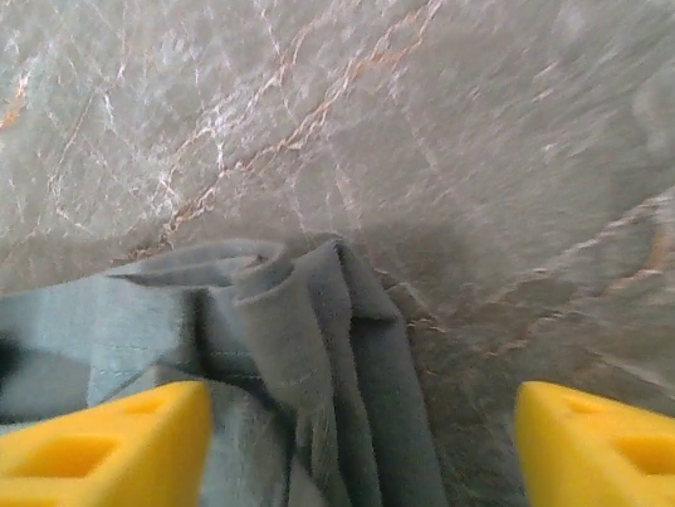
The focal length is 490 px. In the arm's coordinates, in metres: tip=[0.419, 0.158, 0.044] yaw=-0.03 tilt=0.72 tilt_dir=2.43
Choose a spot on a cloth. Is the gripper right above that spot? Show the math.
Cloth: at (294, 341)
Going straight down, the gripper lands at: (426, 369)
Gap right in the picture ≈ -0.020 m
Gap up in the picture ≈ 0.008 m
Picture right, in the arm's axes = (cos(yaw), sin(yaw)) = (cos(-0.03), sin(-0.03)) = (1.000, -0.030)
Picture up, in the arm's axes = (-sin(yaw), cos(yaw)) = (0.030, 1.000)
Move = gap right × picture right + gap up × picture up = -0.020 × (1.000, -0.030) + 0.008 × (0.030, 1.000) = (-0.020, 0.009) m
New position = tip + move = (0.419, 0.158) + (-0.020, 0.009) = (0.399, 0.167) m
Distance to move = √((-0.020)² + 0.009²) = 0.022 m
Lined up (within 0.02 m)? 0.022 ≥ 0.02, so no
